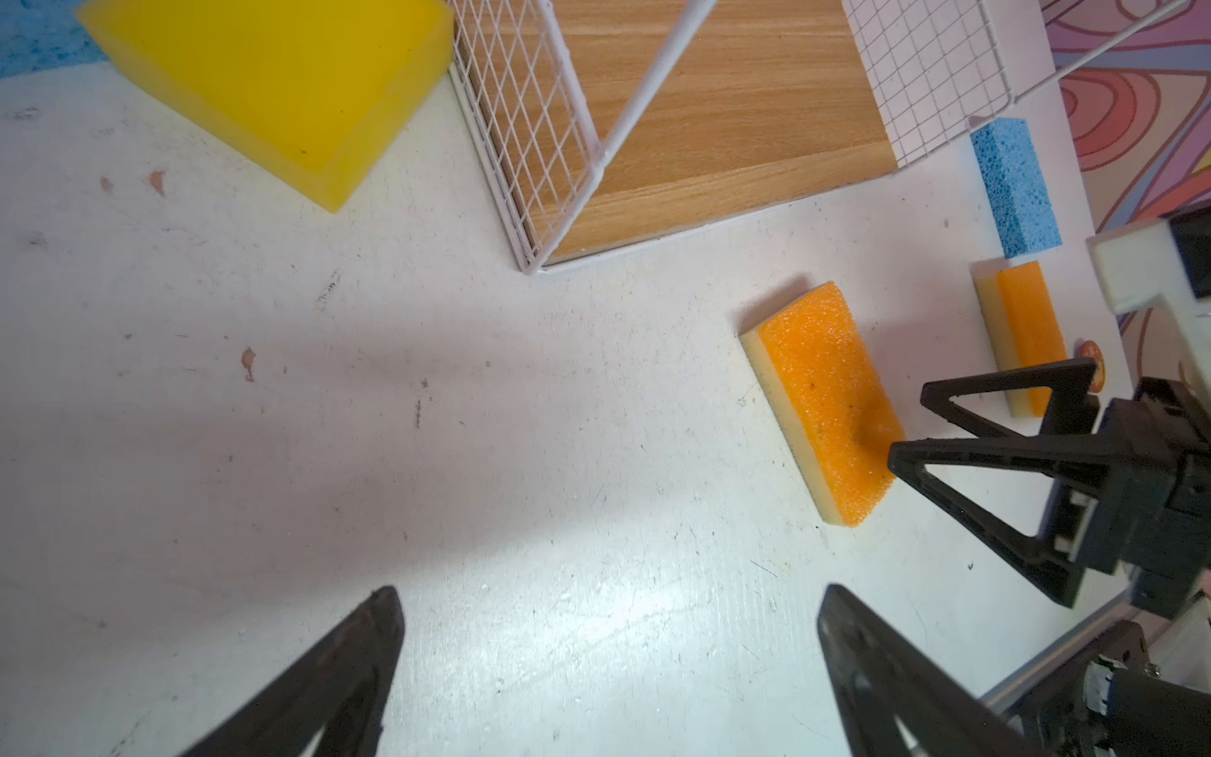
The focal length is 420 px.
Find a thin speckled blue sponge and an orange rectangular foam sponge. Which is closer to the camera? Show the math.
Thin speckled blue sponge: pixel (1019, 200), depth ~ 38.3 cm
Orange rectangular foam sponge: pixel (805, 351), depth ~ 23.4 cm
Comparison: 23.4 < 38.3
Closer: orange rectangular foam sponge
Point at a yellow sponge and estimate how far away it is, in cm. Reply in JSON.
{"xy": [304, 80], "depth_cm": 14.1}
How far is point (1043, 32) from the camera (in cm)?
51.1
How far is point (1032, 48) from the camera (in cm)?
49.0
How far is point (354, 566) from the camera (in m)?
0.151
